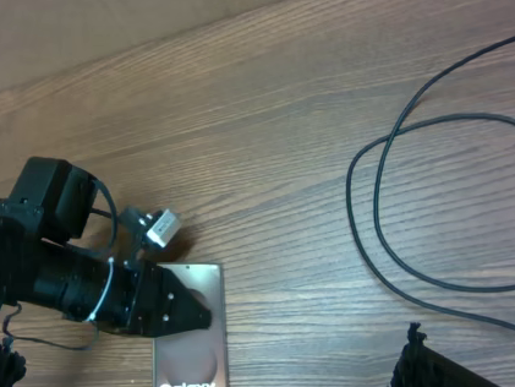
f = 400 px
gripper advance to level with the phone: 10.5 inches.
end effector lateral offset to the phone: Left by 0.7 inches.
